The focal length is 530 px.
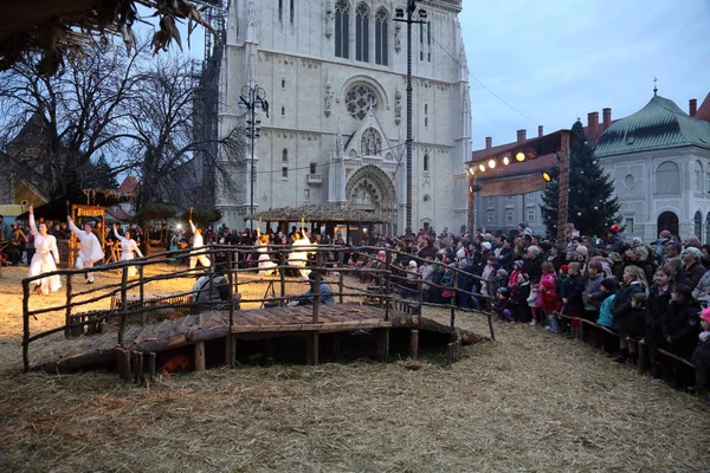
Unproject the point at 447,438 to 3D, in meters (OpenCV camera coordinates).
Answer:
(0.93, 2.02, 5.31)

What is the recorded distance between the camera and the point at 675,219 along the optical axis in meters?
42.7

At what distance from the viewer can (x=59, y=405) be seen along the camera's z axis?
589 cm

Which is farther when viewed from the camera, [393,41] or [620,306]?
[393,41]

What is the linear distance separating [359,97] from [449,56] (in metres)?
10.3

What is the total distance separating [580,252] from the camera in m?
11.4

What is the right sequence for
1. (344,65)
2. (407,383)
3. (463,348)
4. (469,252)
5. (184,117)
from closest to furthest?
(407,383)
(463,348)
(469,252)
(184,117)
(344,65)

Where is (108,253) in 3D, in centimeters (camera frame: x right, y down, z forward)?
(-1080, 75, 2325)

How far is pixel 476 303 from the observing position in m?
13.6

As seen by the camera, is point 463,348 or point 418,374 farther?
point 463,348

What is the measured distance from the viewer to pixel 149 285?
57.0ft

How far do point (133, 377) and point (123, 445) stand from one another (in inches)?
69.3

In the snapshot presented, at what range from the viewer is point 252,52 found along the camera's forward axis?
131ft

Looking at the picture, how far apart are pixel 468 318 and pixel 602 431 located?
7263 millimetres

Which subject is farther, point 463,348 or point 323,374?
point 463,348

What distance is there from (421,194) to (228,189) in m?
23.1

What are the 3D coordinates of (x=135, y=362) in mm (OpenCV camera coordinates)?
(-2729, 1567, 6602)

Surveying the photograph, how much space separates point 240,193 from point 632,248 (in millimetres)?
33783

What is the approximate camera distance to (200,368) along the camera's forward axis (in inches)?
285

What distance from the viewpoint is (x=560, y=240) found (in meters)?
14.4

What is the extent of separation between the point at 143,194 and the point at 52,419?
2189 cm

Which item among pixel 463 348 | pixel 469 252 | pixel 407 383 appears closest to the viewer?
pixel 407 383

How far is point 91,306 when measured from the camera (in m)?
12.7
